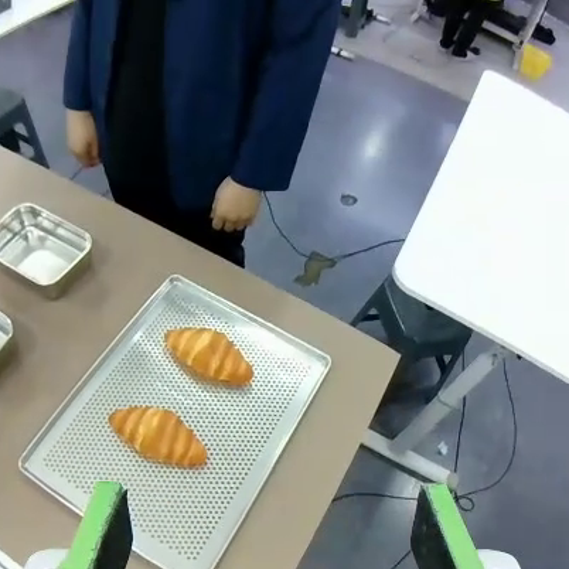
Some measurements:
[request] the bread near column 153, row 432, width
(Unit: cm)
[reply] Approx. 7.2 centimetres
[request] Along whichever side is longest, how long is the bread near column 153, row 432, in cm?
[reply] Approx. 11.5 centimetres
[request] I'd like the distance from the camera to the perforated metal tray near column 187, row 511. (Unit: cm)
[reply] Approx. 66.4 centimetres
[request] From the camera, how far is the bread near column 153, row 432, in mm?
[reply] Approx. 667 millimetres
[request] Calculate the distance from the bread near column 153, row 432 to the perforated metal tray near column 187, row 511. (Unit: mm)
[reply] Approx. 117 millimetres
